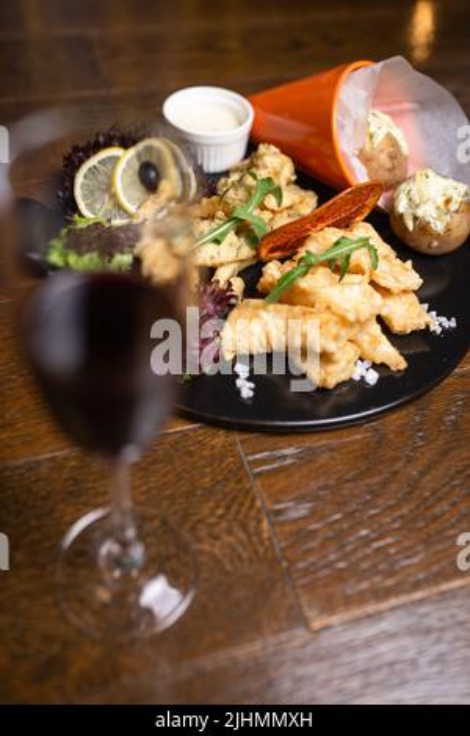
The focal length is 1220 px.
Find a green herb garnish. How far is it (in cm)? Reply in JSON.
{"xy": [328, 257], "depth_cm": 76.8}
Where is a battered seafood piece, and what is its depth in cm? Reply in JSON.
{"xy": [279, 329], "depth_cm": 74.7}
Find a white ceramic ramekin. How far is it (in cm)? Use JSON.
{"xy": [212, 141], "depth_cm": 88.8}
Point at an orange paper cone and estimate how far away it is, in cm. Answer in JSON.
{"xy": [306, 122], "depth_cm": 89.6}
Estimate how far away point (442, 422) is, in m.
0.740
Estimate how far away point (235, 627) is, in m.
0.644
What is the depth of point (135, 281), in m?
0.582
